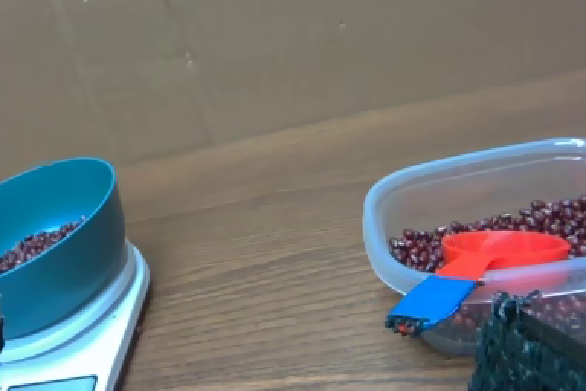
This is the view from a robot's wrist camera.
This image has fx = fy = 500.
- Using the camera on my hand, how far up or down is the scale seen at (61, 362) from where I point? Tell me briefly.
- Moving 20.3 centimeters down aligns it.
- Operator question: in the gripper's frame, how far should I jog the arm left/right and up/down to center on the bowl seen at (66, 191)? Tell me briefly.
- The gripper should go 16.2 centimeters left and 15.2 centimeters down.
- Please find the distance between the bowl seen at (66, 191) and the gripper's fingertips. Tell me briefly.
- Approximately 38.7 centimeters.
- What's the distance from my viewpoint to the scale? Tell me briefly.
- Around 33.6 centimeters.
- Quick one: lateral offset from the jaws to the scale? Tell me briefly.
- About 12.5 centimeters left.
